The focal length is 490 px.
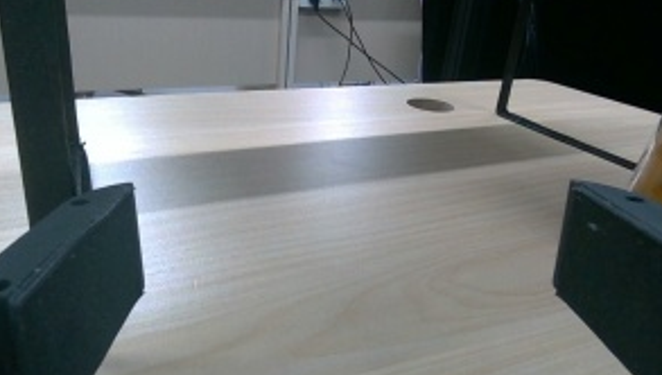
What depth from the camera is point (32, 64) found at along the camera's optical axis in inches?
5.54

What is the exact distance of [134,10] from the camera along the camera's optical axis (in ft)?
4.072

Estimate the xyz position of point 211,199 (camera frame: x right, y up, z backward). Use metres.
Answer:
(-0.074, -0.008, -0.299)

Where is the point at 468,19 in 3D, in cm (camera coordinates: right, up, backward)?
(34.7, 42.5, -124.0)

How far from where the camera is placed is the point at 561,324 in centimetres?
21.9

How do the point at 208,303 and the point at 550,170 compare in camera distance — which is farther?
the point at 550,170

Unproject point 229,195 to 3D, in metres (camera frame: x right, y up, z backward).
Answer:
(-0.064, -0.005, -0.308)

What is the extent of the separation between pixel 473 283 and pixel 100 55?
1280 mm

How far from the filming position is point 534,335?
0.695 ft

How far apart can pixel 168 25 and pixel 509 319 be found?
1286mm

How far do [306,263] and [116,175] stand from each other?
156 millimetres

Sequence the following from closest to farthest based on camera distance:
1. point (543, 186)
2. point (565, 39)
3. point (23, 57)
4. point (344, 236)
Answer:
point (23, 57) → point (344, 236) → point (543, 186) → point (565, 39)

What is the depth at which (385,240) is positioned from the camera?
0.895 ft

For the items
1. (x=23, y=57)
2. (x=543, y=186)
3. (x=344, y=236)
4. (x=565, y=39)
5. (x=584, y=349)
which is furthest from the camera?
(x=565, y=39)

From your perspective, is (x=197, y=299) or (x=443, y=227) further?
(x=443, y=227)

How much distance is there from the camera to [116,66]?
4.199 feet

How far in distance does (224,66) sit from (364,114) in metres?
0.985

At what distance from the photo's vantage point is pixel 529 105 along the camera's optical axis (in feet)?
1.993

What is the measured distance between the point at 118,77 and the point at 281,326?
4.193 ft

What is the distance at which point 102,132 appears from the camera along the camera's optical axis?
391 millimetres

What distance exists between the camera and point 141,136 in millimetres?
390

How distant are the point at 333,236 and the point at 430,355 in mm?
95

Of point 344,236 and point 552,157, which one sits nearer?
point 344,236
